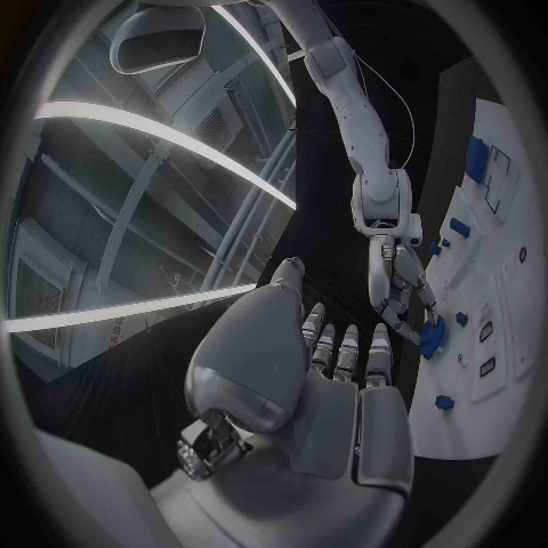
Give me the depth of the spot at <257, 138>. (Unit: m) 2.49 m
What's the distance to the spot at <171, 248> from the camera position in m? 1.96 m
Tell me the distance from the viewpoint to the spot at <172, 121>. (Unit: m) 1.40 m
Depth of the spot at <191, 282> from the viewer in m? 2.34 m
